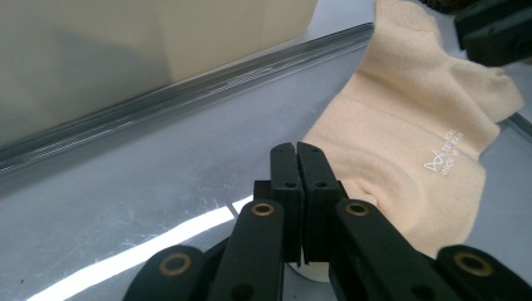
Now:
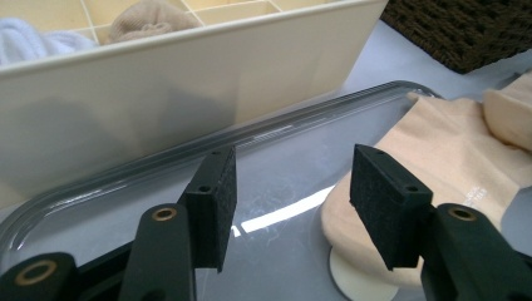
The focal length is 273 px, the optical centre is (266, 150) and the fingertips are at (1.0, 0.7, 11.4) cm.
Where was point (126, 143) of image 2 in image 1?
[22, 105]
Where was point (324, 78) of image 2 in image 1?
[278, 23]
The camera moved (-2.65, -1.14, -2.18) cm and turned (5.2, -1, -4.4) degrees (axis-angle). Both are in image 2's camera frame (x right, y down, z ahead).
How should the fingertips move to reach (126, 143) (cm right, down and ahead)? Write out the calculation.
In image 1: (22, 105)
Lens distortion: small
Corrected for the turn = (22, 105) rotated by (-5.2, 1, 4.4) degrees = (37, 113)
Disparity in x = 37 − 126 = -89 px
Pixels from centre = 37 − 266 = -229 px
Depth = (focal length × move right − pixels from centre × move ahead) / disparity = (273 × (-2.65) − (-229) × (-2.18)) / (-89) = (-723.45 − 499.22) / (-89) = -1222.67 / (-89) = 13.7 cm
Right of the camera = (x − centre x) × depth / focal length = (126 − 266) × 13.7 / 273 = -7.0 cm
Down from the camera = (y − centre y) × depth / focal length = (143 − 150) × 13.7 / 273 = -0.4 cm
Offset = (right, down, depth) − fingertips = (-7.0, -0.4, 13.7) − (1.0, 0.7, 11.4) = (-8.0, -1.1, 2.3) cm
Between the fingers? no
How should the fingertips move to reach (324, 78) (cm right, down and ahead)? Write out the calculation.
In image 1: (278, 23)
Lens distortion: small
Corrected for the turn = (278, 23) rotated by (-5.2, 1, 4.4) degrees = (291, 53)
Disparity in x = 291 − 324 = -33 px
Pixels from centre = 291 − 266 = 25 px
Depth = (focal length × move right − pixels from centre × move ahead) / disparity = (273 × (-2.65) − 25 × (-2.18)) / (-33) = (-723.45 − (-54.5)) / (-33) = -668.95 / (-33) = 20.3 cm
Right of the camera = (x − centre x) × depth / focal length = (324 − 266) × 20.3 / 273 = 4.3 cm
Down from the camera = (y − centre y) × depth / focal length = (78 − 150) × 20.3 / 273 = -5.4 cm
Offset = (right, down, depth) − fingertips = (4.3, -5.4, 20.3) − (1.0, 0.7, 11.4) = (3.3, -6.1, 8.9) cm
Between the fingers? no
